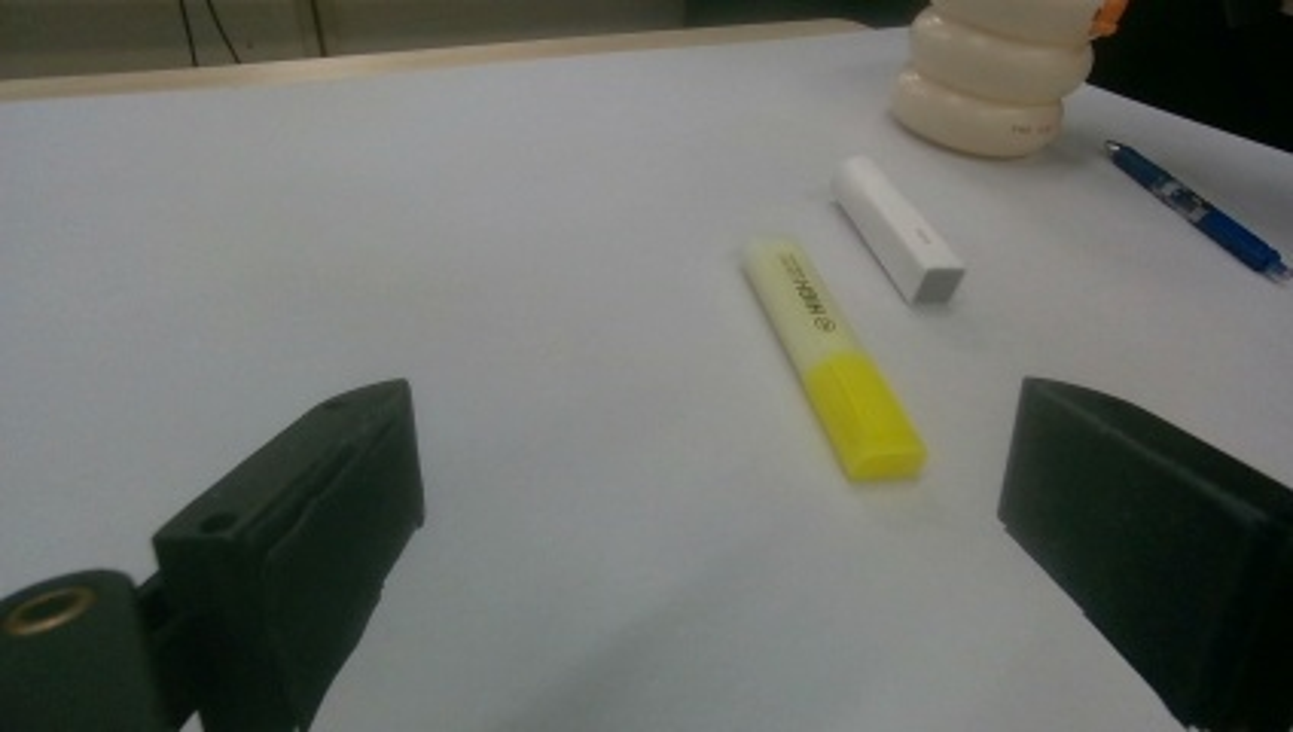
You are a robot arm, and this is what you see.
**Question:** What distance is the marker at pixel <1242, 242> from the camera at? Tell me briefly.
**Answer:** It's about 33.0 centimeters away.

**Question:** How wide is the yellow highlighter, so I know how far to open the claw? Tell me briefly.
**Answer:** Something like 2.1 centimeters.

**Question:** From where this photo was taken, how far away is the yellow highlighter? Tell me briefly.
**Answer:** Approximately 19.2 centimeters.

**Question:** How far is it from the marker at pixel <1242, 242> over to the yellow highlighter at pixel <873, 434>? Tell me briefly.
**Answer:** About 28.3 centimeters, straight-line.

